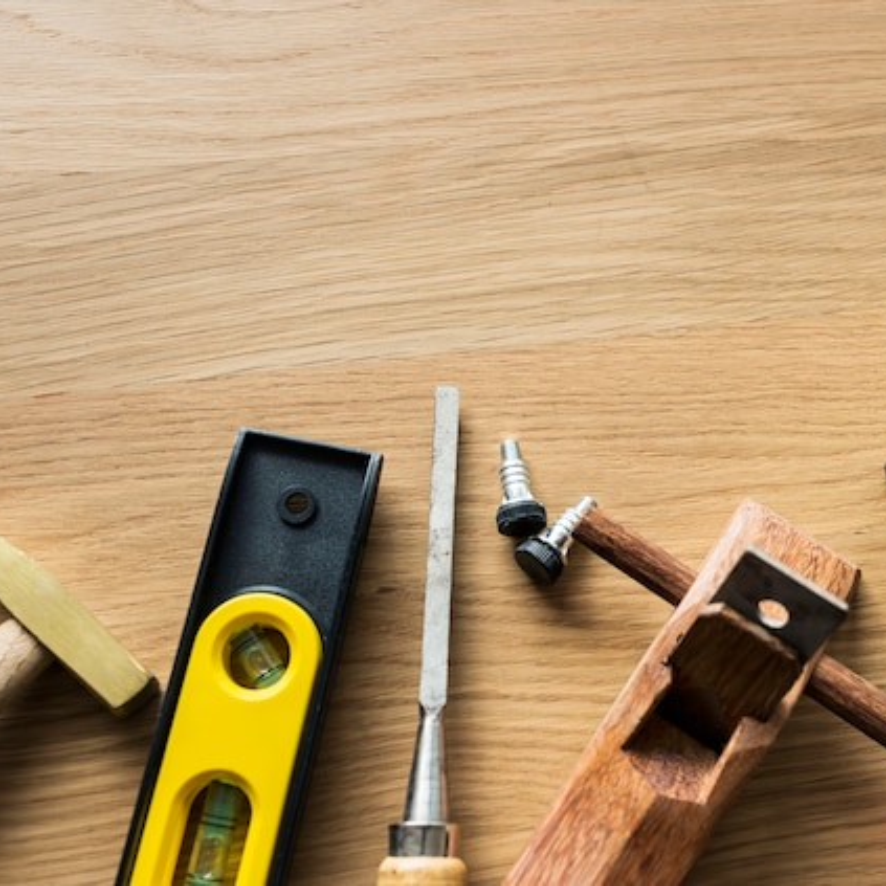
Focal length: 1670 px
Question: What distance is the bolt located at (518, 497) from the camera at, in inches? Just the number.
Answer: 21.1

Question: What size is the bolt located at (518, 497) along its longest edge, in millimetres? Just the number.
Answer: 31

